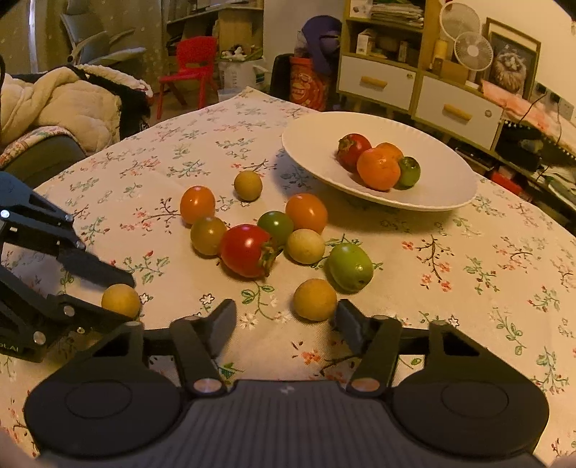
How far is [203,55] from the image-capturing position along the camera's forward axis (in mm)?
1342

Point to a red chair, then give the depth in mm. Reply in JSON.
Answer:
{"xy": [191, 68], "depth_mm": 1365}

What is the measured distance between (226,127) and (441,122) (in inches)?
38.23

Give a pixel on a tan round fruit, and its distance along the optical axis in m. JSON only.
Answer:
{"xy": [121, 301], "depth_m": 0.141}

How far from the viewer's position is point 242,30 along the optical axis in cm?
140.8

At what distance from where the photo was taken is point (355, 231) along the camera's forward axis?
0.217 metres

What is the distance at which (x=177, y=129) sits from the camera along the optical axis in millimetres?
384

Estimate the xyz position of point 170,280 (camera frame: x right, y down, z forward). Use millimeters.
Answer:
(-83, 26, 179)

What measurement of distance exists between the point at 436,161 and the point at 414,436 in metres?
0.313

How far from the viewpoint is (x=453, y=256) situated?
0.195 meters

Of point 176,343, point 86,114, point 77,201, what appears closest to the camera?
point 176,343

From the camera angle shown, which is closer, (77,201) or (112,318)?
(112,318)

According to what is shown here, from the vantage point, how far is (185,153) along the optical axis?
0.317 meters

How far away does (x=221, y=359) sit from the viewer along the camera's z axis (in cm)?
13.8

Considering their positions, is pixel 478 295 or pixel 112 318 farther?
pixel 478 295

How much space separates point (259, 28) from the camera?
56.97 inches

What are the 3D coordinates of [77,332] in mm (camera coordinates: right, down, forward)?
(-116, 49, 110)

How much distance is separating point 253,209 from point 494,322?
0.224 metres

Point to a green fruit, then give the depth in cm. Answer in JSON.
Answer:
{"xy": [350, 267], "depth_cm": 16.4}

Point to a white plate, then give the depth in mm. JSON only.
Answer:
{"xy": [450, 194], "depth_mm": 217}

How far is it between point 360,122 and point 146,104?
51.9 cm

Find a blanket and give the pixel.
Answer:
(54, 104)
